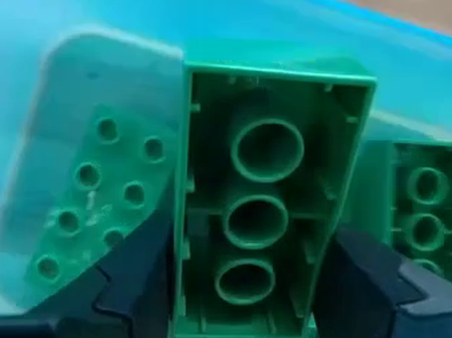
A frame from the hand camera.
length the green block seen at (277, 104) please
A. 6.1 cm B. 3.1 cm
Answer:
A
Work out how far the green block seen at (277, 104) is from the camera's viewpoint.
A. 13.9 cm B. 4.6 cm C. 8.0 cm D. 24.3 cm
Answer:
C
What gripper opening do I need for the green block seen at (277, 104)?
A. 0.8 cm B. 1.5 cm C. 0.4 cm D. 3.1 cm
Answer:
D
